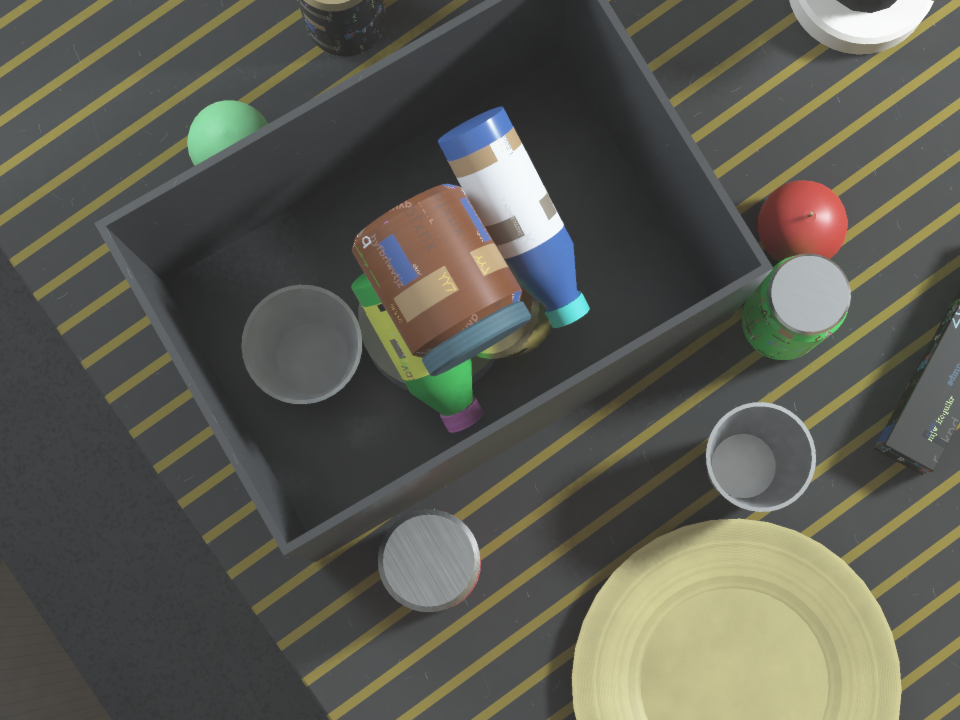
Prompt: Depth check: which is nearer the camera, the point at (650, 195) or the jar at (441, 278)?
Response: jar at (441, 278)

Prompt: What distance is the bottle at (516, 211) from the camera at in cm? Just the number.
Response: 124

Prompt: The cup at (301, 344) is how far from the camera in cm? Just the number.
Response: 142

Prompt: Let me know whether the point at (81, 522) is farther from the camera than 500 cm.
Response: Nope

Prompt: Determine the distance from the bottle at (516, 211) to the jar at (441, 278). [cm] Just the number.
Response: 8

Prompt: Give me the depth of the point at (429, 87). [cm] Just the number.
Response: 134

